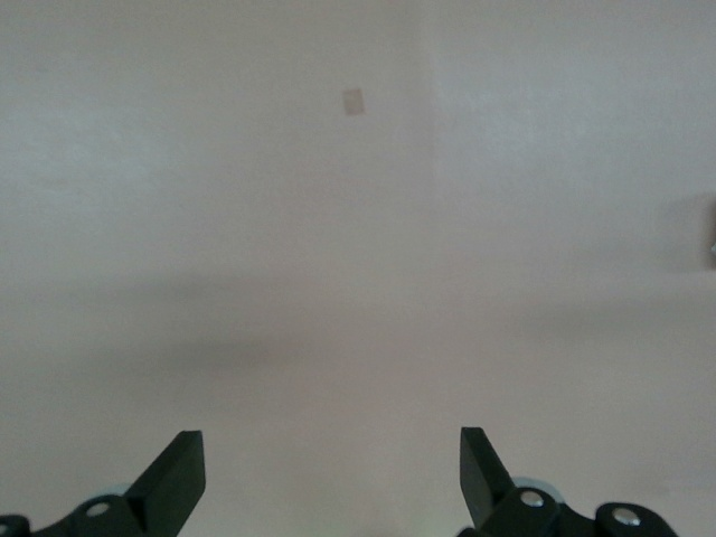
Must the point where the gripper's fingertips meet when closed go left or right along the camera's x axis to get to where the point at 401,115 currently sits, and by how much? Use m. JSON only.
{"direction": "right", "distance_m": 0.058}

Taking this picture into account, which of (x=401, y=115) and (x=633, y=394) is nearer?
(x=401, y=115)

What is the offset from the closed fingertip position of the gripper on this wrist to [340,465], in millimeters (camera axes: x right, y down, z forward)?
(-19, 210, 447)

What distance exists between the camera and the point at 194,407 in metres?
0.588

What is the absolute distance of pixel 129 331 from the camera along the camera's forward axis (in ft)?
1.859

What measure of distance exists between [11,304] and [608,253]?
77.8 centimetres

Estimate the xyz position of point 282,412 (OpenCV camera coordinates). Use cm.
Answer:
(-10.8, 19.1, 59.4)

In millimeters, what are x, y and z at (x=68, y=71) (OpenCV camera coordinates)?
(-344, -238, 505)

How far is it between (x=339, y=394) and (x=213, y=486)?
0.227 metres

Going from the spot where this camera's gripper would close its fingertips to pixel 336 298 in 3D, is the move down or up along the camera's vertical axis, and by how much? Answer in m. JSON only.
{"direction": "up", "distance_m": 0.030}

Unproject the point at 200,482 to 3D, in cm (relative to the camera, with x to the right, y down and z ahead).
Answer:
(-5.7, 7.4, 15.2)

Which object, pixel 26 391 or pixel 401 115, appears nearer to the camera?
pixel 401 115

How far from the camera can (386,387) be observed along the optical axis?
591 mm

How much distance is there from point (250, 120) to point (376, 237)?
210 millimetres

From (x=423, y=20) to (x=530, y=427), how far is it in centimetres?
55.2

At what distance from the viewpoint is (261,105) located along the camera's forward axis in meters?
0.519

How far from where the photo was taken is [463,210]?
55.0 cm

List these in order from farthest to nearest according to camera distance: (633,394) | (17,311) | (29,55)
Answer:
(633,394)
(17,311)
(29,55)

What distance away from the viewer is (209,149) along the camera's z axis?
0.527 meters

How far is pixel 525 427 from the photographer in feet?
2.000

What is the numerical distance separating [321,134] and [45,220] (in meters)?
0.362

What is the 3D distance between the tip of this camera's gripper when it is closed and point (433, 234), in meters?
0.419

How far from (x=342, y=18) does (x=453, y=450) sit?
1.902ft

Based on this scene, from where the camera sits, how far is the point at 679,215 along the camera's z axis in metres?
0.559

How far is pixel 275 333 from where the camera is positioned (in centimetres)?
57.3

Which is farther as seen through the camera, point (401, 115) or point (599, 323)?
point (599, 323)

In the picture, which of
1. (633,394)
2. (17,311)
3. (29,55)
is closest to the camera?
(29,55)
